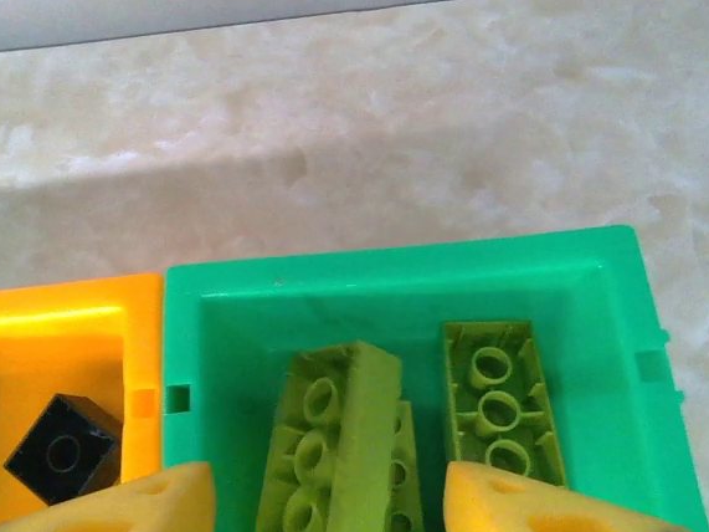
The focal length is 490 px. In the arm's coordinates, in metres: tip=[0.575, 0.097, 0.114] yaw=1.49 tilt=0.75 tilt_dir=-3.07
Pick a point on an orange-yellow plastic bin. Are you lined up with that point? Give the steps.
Orange-yellow plastic bin: pixel (8, 349)
Where the gripper would land if lowered vertically: (363, 468)
Offset right in the picture ≈ -0.116 m
Offset up in the picture ≈ 0.039 m
Picture right, in the arm's axes = (cos(yaw), sin(yaw)) = (cos(1.49), sin(1.49)) = (0.081, 0.997)
Picture up, in the arm's axes = (-sin(yaw), cos(yaw)) = (-0.997, 0.081)
Move = offset right · picture right + offset up · picture up = -0.116 · (0.081, 0.997) + 0.039 · (-0.997, 0.081) = (-0.048, -0.112) m
Goal = tip + move = (0.575, 0.097) + (-0.048, -0.112) = (0.527, -0.015) m
Distance to move = √((-0.048)² + (-0.112)²) = 0.122 m
Lined up (within 0.02 m)? 0.122 ≥ 0.02, so no
